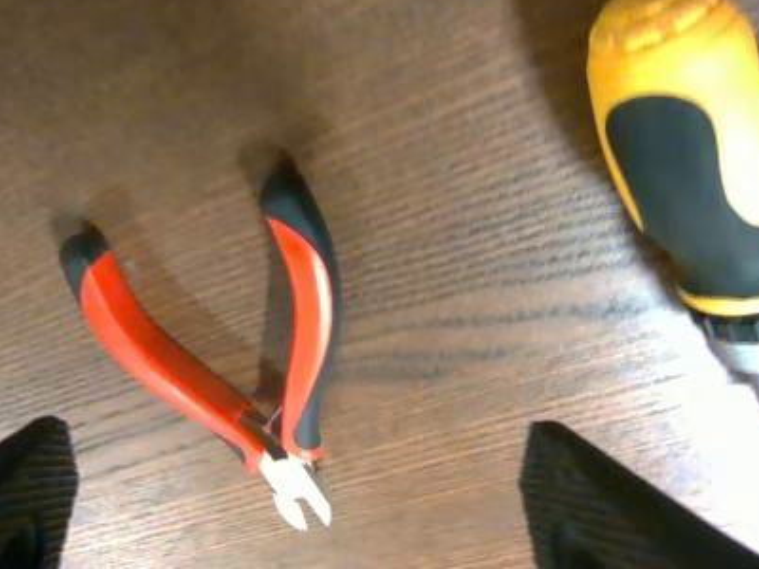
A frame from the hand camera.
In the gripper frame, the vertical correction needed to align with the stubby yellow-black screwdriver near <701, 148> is 3.9 cm up.
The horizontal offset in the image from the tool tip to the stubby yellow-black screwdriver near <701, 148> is 7.1 cm to the right.
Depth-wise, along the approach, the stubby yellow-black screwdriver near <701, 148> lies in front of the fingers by 3.3 cm.
